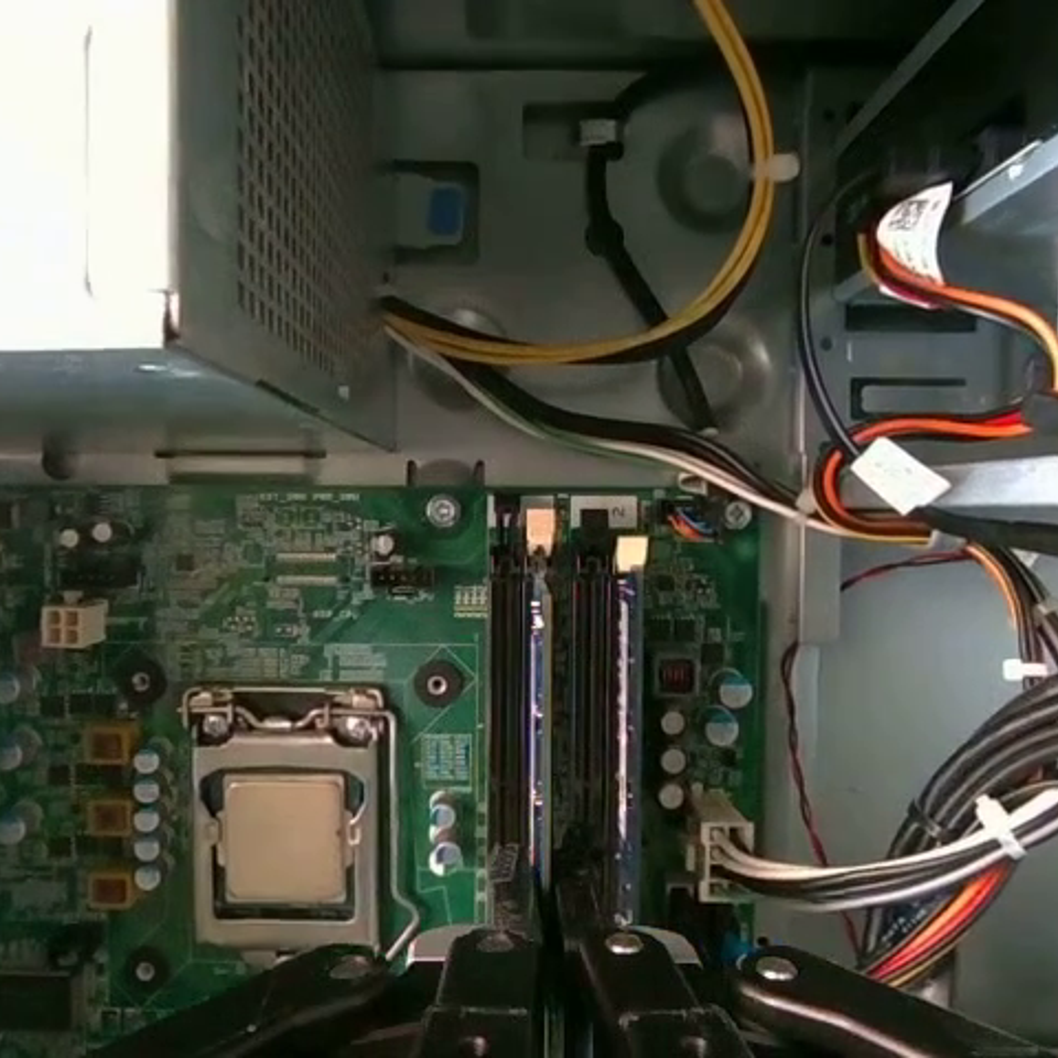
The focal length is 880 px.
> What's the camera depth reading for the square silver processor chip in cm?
~21.5 cm
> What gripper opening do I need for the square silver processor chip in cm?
~3.1 cm
